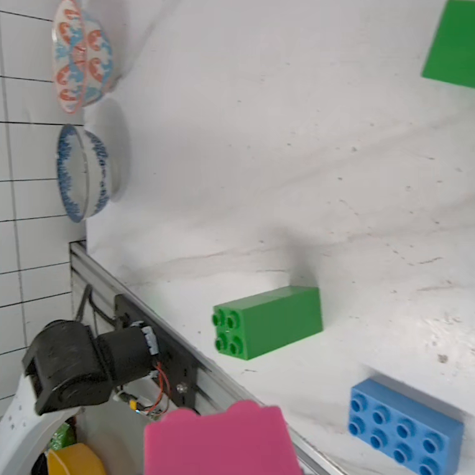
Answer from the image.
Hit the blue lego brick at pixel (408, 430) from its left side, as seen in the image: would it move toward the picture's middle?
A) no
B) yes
A

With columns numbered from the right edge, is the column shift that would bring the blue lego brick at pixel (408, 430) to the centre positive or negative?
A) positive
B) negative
A

